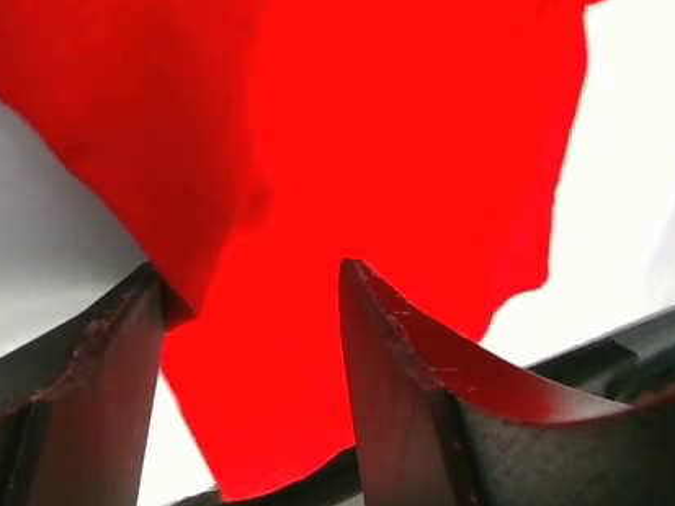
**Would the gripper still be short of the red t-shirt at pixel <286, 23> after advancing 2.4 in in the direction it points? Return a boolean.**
False

